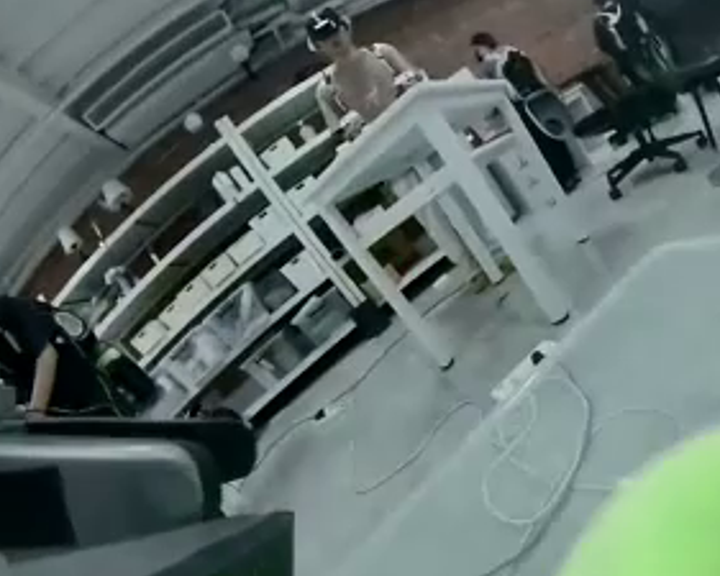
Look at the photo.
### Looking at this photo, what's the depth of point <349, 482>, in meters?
Roughly 1.27 m.

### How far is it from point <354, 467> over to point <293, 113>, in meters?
Roughly 3.03 m.

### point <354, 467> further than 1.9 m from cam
No.

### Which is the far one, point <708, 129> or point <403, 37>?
Point <403, 37>.

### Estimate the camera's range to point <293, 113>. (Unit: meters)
Roughly 3.46 m.

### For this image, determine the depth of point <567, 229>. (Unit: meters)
Roughly 1.94 m.

